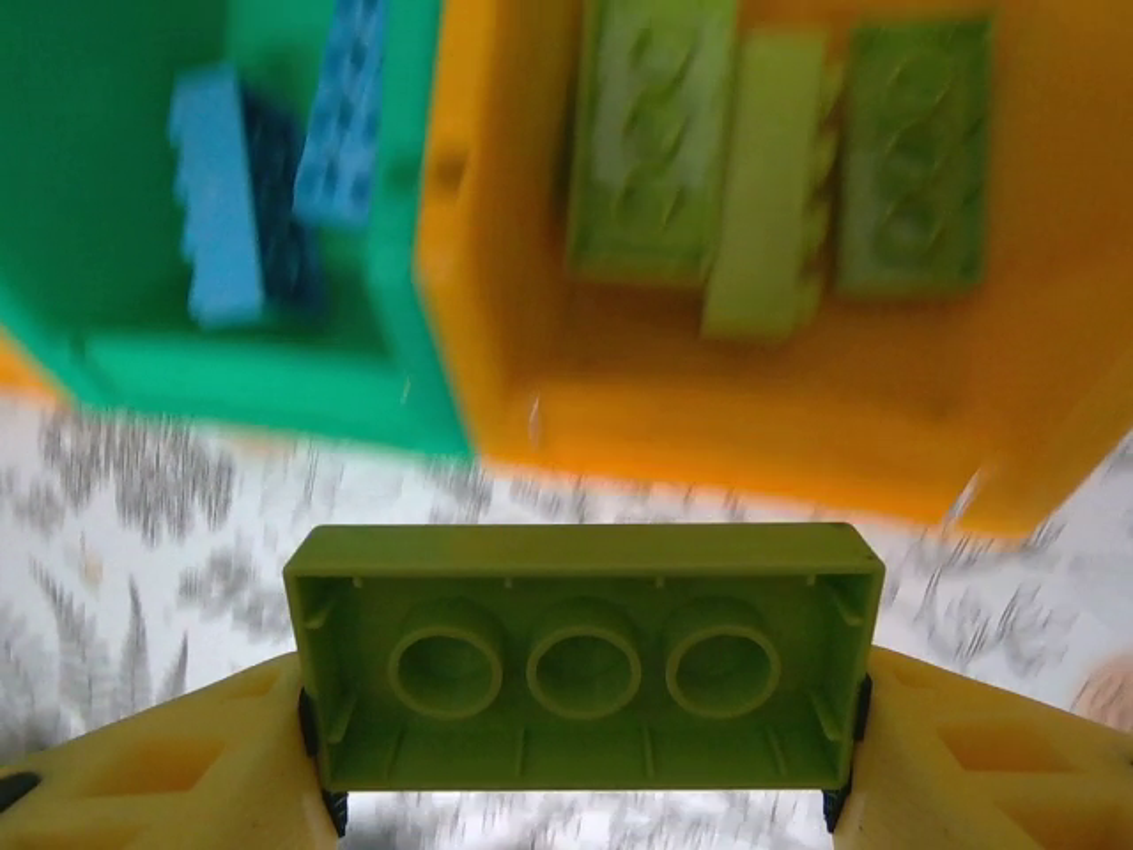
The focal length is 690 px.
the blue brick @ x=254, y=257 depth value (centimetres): 18
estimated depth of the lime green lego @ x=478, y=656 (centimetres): 8
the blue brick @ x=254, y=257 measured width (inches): 1
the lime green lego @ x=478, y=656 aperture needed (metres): 0.03
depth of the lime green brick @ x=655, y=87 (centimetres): 15
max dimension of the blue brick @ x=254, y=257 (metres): 0.07
